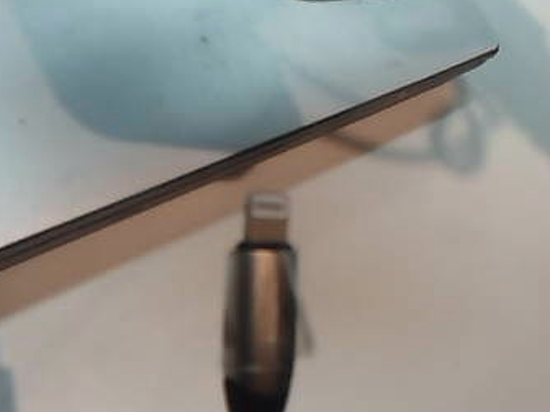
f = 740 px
In camera coordinates, the spot at (421, 234) has a depth of 9.5 in.
Of the spot at (12, 329) and the spot at (171, 71), the one sitting further away is the spot at (171, 71).
The segment joining the spot at (12, 329) and the spot at (421, 234) has a length of 5.1 in.
Along the camera's viewing axis, the spot at (94, 182) is 6.9 in out.
Compared with the spot at (339, 268), the spot at (495, 205) is farther from the lens by 1.7 in.
The photo places the spot at (46, 170) at a depth of 6.7 in.
